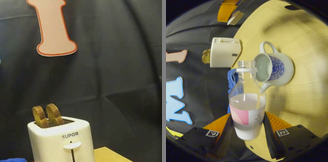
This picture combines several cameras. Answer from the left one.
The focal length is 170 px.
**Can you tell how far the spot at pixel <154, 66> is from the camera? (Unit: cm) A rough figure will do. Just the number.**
55

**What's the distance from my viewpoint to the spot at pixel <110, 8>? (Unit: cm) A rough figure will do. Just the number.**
67

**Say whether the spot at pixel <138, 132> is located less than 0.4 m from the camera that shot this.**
no

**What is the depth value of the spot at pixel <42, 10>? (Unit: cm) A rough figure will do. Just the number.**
62

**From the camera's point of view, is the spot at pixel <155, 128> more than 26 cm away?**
yes

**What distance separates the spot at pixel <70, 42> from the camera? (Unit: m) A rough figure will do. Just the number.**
0.64

